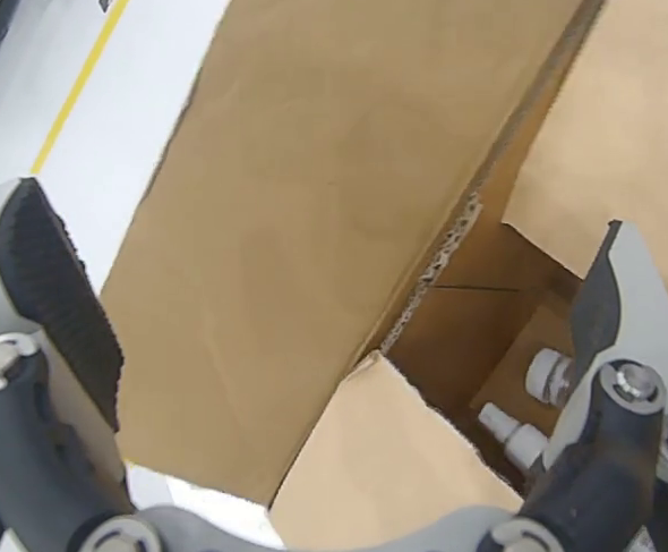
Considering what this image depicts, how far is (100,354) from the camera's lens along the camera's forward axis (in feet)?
0.36

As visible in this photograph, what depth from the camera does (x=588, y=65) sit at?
0.699 feet

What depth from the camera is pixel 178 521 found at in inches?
2.69

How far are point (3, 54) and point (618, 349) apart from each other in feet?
11.68

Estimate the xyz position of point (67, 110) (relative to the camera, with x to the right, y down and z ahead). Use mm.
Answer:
(-1166, -713, 2256)

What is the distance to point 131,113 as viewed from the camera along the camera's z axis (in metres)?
1.91

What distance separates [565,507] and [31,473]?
0.07m

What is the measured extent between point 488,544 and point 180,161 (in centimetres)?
19.4

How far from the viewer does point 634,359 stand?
0.09 meters

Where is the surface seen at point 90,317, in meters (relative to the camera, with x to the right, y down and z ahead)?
(-0.049, 0.008, 0.110)

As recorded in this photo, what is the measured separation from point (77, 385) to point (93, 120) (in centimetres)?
229.3

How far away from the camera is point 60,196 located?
2226mm

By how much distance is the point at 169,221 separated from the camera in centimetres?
23.2

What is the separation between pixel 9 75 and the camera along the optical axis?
2.73 metres

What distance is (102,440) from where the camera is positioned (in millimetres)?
90

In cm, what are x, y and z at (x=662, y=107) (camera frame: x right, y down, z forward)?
(12.3, -6.2, 19.4)
